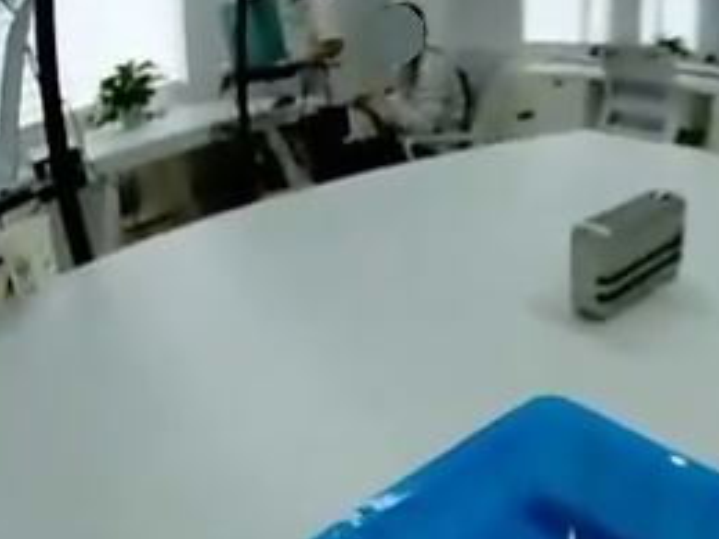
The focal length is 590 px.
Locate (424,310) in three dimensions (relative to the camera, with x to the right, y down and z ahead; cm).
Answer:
(4.7, 3.0, 42.0)

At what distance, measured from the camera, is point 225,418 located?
1.090 ft

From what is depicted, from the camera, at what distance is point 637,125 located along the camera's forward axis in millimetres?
2693

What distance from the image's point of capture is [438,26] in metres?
3.891

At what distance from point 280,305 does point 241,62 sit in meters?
1.487

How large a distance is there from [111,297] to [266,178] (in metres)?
1.919

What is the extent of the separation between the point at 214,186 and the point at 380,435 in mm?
2521

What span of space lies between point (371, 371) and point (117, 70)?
3.110 m

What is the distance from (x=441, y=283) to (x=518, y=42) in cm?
429.7

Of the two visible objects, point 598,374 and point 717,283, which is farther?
point 717,283

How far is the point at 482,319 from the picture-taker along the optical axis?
1.306 feet

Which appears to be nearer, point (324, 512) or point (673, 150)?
point (324, 512)

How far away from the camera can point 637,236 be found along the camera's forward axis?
0.364 m

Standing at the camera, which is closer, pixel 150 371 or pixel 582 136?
pixel 150 371

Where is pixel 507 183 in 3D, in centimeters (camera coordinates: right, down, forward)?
(18.6, -11.2, 73.2)

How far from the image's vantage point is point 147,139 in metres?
2.105

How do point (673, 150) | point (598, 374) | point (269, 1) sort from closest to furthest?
point (598, 374) → point (673, 150) → point (269, 1)

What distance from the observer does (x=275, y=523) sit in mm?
248

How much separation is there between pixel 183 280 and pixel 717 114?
257.6 cm

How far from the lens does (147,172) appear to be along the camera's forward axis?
3.491m

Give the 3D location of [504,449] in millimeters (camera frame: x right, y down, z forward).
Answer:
(52, 67, 206)

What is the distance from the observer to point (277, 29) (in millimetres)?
1712

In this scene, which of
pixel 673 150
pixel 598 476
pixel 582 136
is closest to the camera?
pixel 598 476
